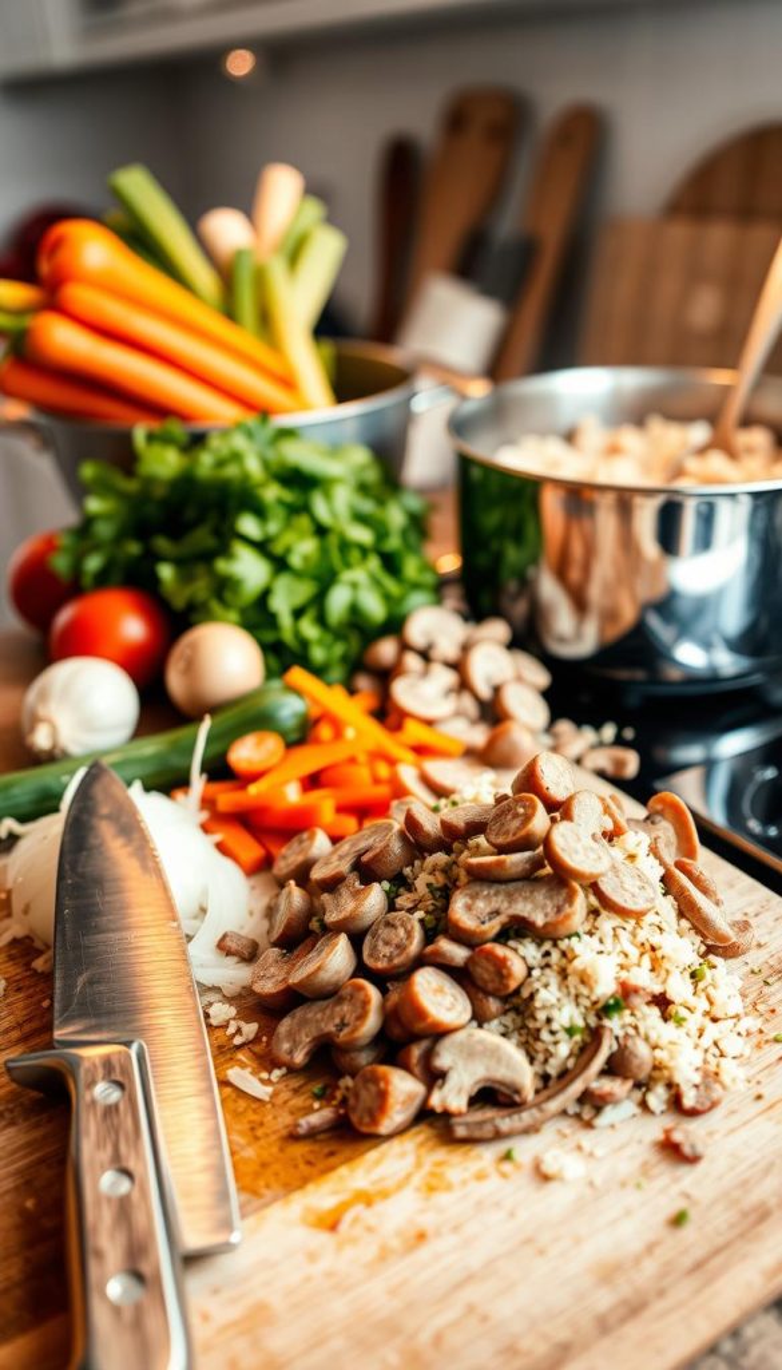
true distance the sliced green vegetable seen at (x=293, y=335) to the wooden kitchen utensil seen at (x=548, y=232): 361 millimeters
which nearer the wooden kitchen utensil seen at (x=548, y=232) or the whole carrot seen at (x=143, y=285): the whole carrot
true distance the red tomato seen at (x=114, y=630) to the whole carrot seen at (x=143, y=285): 221 millimeters
